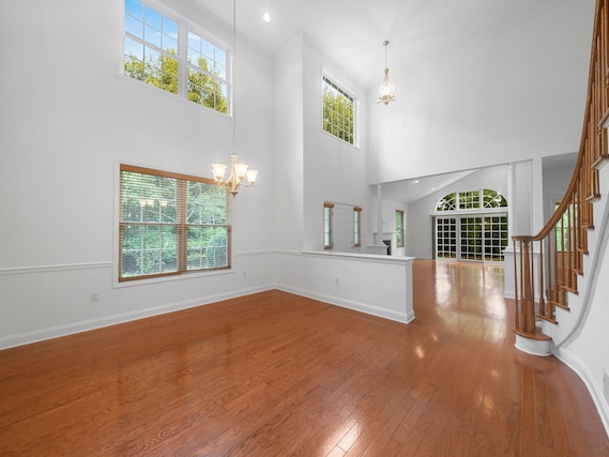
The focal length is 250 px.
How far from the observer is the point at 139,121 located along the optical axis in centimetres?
370

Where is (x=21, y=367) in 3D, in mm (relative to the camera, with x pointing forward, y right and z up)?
(2407, -2569, -1272)

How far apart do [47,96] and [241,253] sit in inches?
127

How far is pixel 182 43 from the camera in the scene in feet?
14.0

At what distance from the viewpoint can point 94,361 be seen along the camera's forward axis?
2503 millimetres

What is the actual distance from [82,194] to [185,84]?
2344 millimetres

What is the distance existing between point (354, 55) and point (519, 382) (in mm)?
6244

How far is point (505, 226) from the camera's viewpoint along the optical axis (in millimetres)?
8642

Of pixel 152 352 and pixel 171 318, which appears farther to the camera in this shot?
pixel 171 318

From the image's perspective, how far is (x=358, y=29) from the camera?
15.7 ft

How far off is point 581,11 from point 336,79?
13.9 feet

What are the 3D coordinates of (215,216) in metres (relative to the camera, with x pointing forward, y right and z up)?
(4.55, -1.56, 0.21)

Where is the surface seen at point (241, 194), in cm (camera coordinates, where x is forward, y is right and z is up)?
(485, -119, 65)

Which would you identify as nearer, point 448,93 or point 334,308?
point 334,308

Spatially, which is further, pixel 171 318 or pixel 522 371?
pixel 171 318

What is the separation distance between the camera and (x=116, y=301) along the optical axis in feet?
11.4

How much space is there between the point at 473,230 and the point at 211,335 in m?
9.85

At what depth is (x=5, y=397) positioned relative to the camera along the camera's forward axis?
198cm

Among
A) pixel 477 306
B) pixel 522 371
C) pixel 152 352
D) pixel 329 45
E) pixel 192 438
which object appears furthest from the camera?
pixel 329 45

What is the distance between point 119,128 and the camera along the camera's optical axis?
3.52 metres

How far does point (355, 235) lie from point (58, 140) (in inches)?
219

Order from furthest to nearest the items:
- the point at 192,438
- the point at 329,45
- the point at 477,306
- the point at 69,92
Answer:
1. the point at 329,45
2. the point at 477,306
3. the point at 69,92
4. the point at 192,438

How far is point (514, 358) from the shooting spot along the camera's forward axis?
2333 millimetres
